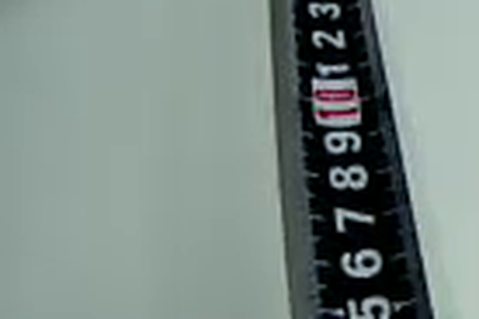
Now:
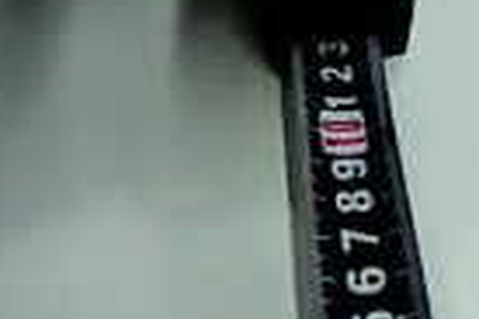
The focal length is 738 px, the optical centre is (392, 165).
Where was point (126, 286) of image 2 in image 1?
[123, 28]
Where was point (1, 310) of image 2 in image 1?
[15, 55]
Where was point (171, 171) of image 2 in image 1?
out of view
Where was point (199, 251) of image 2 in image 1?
[186, 0]
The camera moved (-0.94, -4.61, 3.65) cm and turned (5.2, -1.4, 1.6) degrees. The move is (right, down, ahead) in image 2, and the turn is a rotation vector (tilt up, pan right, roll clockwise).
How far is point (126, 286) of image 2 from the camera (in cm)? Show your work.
In image 1: (123, 28)
Lens distortion: too large to triangulate
Depth by eye: about 16.1 cm
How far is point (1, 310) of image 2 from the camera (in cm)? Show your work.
In image 1: (15, 55)
Lens distortion: too large to triangulate
Depth by eye: about 15.8 cm
